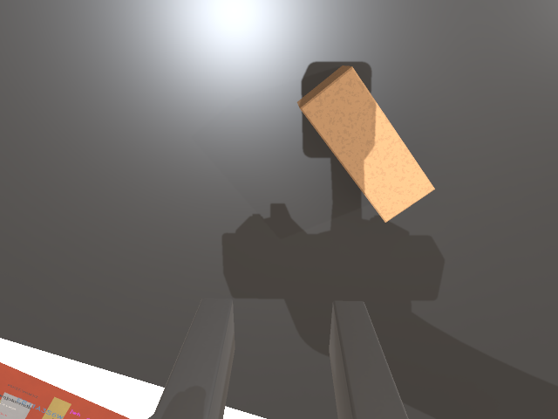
How far are the box at <365, 142> and the spot at pixel <30, 63> from each other in cm? 18.2 centimeters
Say the depth of the box at <365, 142>. (in cm) 19.1 centimeters
What's the depth of the spot at pixel <207, 7> in this frame in cm? 19.7 centimeters
